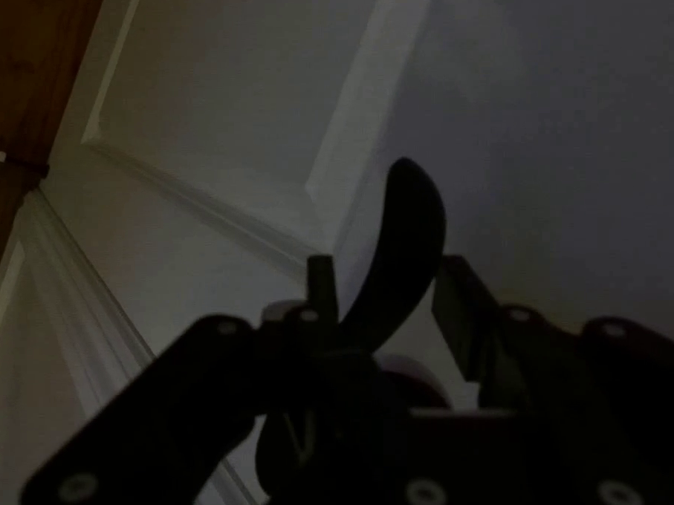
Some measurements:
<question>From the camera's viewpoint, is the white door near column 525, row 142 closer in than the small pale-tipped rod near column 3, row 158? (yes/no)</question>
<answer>Yes</answer>
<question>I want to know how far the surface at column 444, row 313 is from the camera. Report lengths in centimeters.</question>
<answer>17.4</answer>
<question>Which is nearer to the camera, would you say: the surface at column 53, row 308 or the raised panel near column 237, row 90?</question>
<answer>raised panel near column 237, row 90</answer>
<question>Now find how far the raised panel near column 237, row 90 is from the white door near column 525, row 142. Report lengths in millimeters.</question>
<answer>257</answer>
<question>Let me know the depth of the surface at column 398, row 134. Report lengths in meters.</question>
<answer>0.259</answer>
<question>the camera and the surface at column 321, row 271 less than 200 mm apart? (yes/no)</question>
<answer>Yes</answer>
